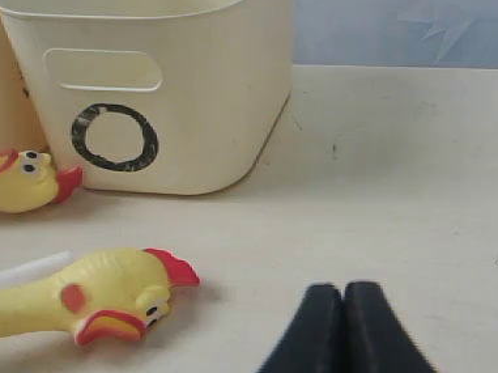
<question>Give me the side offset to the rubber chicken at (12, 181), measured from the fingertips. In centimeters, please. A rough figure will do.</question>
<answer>22 centimeters to the left.</answer>
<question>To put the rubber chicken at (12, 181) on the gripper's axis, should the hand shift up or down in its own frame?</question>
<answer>Down.</answer>
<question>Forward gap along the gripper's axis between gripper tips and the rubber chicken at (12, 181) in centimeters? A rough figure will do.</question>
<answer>Approx. 31 centimeters.</answer>
